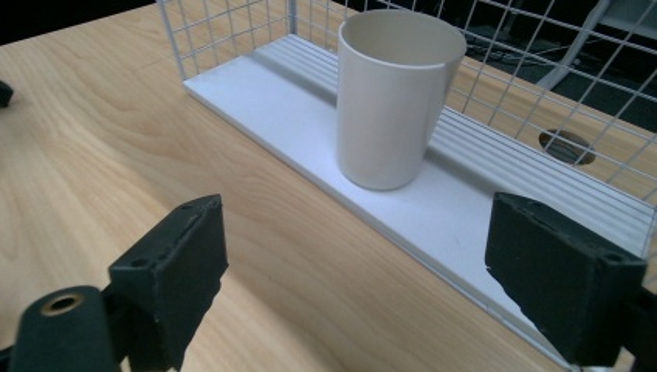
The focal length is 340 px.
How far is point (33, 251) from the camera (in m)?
0.223
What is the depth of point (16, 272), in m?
0.214
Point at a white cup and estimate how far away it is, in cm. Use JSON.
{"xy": [400, 47], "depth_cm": 22.0}
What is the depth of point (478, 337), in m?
0.200
